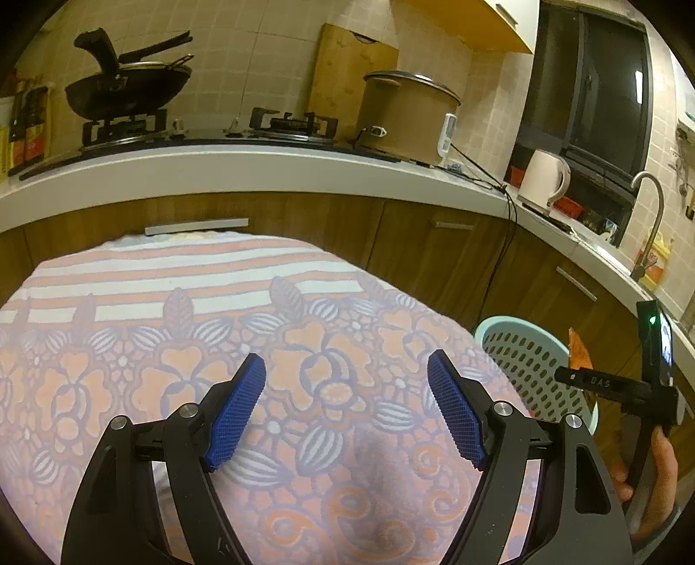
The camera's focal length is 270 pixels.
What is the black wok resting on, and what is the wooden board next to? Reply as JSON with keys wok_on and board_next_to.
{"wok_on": "left stove burner", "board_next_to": "large lidded pot"}
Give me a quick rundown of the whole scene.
It's a kitchen with a white counter running along a tiled wall above wood-look cabinets, holding a stove, a big lidded pot and a kettle. A cloth-covered surface fills the foreground with two black gripper fingers over it. On the right, a hand holds a second black gripper-like device near a pale green basket.
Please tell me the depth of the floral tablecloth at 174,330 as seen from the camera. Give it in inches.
roughly 6.9 in
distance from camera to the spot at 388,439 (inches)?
roughly 5.9 in
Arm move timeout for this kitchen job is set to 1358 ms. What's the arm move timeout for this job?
The arm move timeout is 1358 ms.
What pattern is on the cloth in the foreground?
It has large flowers and leaves, with stripes along the far edge.
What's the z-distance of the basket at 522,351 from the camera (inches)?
roughly 16.7 in
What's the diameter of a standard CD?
120 mm
